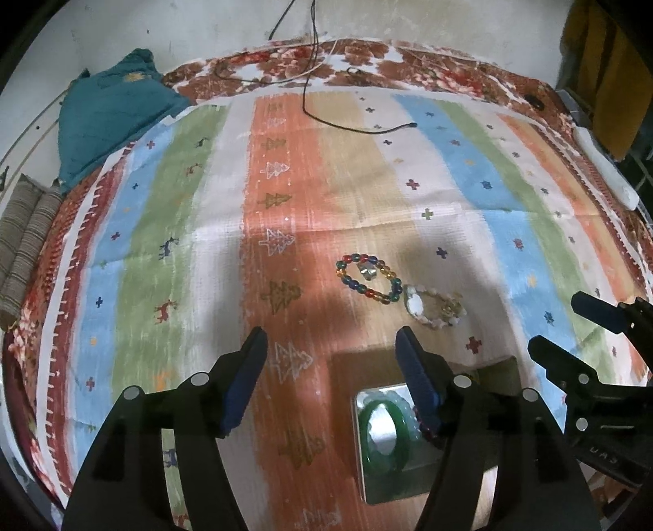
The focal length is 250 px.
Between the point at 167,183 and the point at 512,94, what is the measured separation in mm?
1091

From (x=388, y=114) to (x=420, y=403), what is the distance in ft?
1.67

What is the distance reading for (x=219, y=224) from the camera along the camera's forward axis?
283 millimetres

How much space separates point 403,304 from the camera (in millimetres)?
249

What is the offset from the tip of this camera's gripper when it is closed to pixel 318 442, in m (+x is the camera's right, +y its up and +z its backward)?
(-0.010, -0.113, -0.047)

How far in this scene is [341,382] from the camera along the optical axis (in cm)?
20.8

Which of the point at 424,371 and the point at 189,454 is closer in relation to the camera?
the point at 189,454

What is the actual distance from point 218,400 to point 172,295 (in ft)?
0.73

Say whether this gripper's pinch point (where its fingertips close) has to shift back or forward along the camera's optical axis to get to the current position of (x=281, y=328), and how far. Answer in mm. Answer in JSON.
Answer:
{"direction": "forward", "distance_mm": 97}

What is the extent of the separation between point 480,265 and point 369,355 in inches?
6.96

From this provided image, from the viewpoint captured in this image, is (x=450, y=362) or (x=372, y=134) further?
(x=372, y=134)

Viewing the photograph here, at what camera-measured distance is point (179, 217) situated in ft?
0.94

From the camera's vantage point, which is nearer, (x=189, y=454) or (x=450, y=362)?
(x=189, y=454)

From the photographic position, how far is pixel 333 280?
0.26 metres

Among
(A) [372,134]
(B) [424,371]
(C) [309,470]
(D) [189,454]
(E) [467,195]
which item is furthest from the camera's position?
(A) [372,134]

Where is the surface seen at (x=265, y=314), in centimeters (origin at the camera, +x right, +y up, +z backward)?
(-6.2, -4.3, -23.4)

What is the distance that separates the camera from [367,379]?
0.21m

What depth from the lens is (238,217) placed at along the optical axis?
0.29m

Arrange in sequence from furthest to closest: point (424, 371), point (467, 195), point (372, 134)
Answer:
point (372, 134) → point (467, 195) → point (424, 371)

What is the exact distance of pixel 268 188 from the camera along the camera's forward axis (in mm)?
316

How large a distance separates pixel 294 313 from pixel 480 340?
19.8 cm

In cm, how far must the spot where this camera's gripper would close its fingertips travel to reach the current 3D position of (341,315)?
11.0

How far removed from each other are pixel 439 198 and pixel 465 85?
0.62 meters

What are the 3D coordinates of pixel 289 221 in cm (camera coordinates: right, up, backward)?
(-4.9, 5.7, -29.1)

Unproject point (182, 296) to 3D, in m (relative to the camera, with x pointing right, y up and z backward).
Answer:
(-0.162, -0.029, -0.240)

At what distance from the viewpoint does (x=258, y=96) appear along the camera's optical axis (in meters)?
0.46

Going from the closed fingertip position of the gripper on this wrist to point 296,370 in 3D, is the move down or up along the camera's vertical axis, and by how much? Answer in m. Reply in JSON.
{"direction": "down", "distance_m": 0.054}
